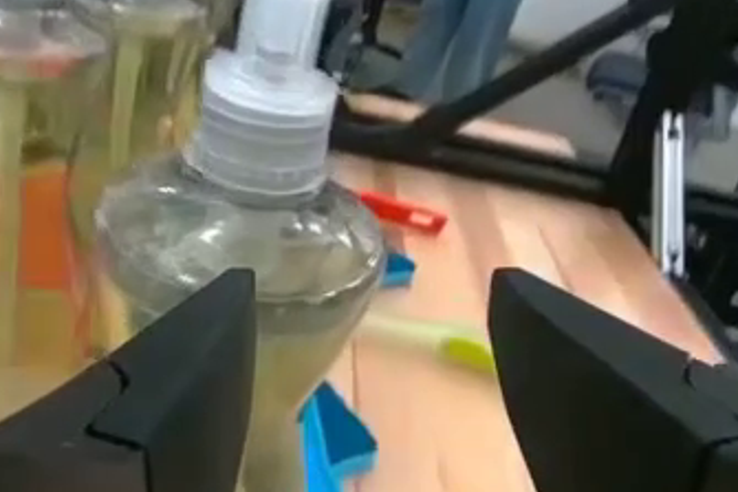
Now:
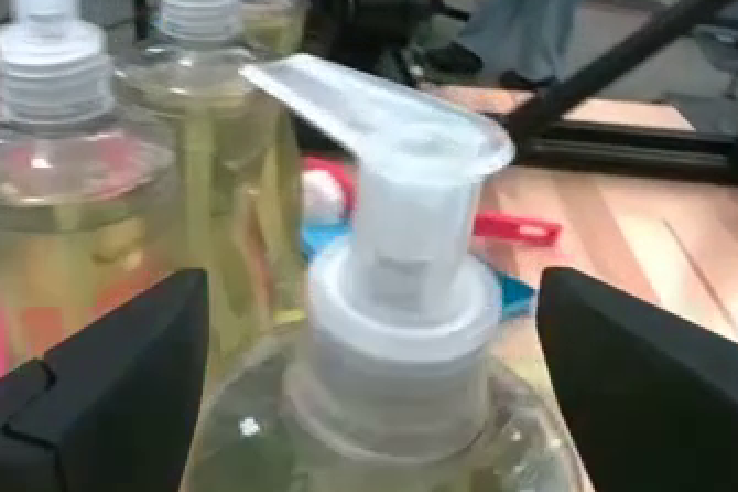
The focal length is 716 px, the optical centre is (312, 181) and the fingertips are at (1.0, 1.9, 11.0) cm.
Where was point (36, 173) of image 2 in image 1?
out of view
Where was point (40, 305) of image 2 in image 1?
out of view
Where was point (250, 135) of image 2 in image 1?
[172, 63]
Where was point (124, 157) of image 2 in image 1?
[68, 35]
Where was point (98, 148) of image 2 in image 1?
[47, 23]
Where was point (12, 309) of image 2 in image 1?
out of view
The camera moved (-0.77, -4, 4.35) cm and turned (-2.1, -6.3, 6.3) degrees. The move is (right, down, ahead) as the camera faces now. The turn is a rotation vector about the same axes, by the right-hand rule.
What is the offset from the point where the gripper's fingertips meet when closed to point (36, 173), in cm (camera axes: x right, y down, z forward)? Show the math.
Match in image 1: out of view, so can't triangulate
Estimated depth ~ 17.5 cm
Right of the camera = (x - centre x) * depth / focal length = (36 - 312) * 17.5 / 716 = -6.7 cm
Down from the camera = (y - centre y) * depth / focal length = (173 - 181) * 17.5 / 716 = -0.2 cm
Offset = (right, down, depth) - fingertips = (-6.7, -0.2, 17.5) - (1.0, 1.9, 11.0) = (-7.7, -2.1, 6.5) cm
Between the fingers? no
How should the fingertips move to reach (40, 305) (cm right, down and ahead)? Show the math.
Match in image 1: out of view, so can't triangulate
Estimated depth ~ 18.9 cm
Right of the camera = (x - centre x) * depth / focal length = (40 - 312) * 18.9 / 716 = -7.2 cm
Down from the camera = (y - centre y) * depth / focal length = (305 - 181) * 18.9 / 716 = 3.3 cm
Offset = (right, down, depth) - fingertips = (-7.2, 3.3, 18.9) - (1.0, 1.9, 11.0) = (-8.2, 1.4, 7.9) cm
Between the fingers? no
